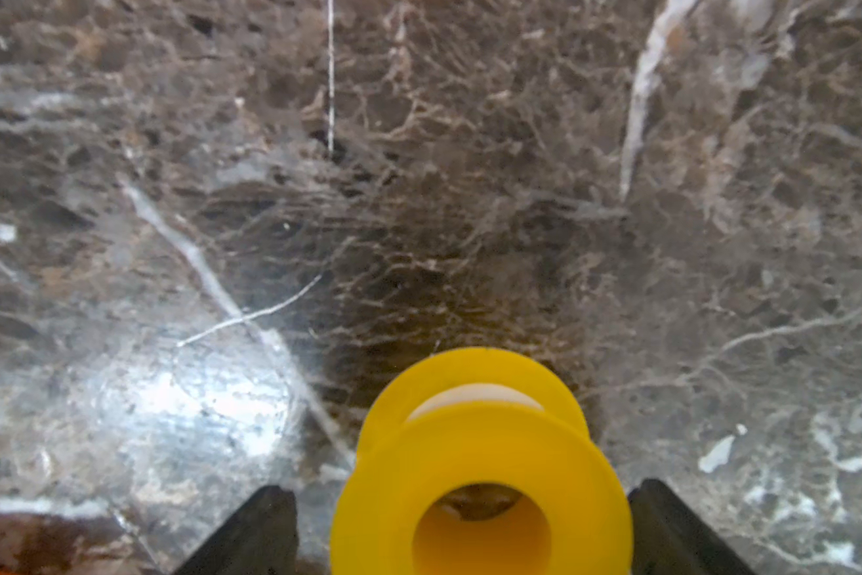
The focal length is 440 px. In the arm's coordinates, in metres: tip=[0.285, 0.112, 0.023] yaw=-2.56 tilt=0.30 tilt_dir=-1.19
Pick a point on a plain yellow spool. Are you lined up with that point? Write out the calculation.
Plain yellow spool: at (481, 537)
Where the gripper would land: (458, 462)
Gap right in the image ≈ 0.005 m
Gap up in the image ≈ -0.013 m
Image right, in the arm's axes = (cos(yaw), sin(yaw)) = (cos(-2.56), sin(-2.56)) = (-0.836, -0.549)
Image up, in the arm's axes = (-sin(yaw), cos(yaw)) = (0.549, -0.836)
Move = gap right * image right + gap up * image up = 0.005 * (-0.836, -0.549) + (-0.013) * (0.549, -0.836) = (-0.011, 0.008) m
Goal = tip + move = (0.285, 0.112) + (-0.011, 0.008) = (0.274, 0.120) m
Distance to move = sqrt((-0.011)^2 + 0.008^2) = 0.014 m
Lined up (within 0.02 m)? 0.014 < 0.02, so yes
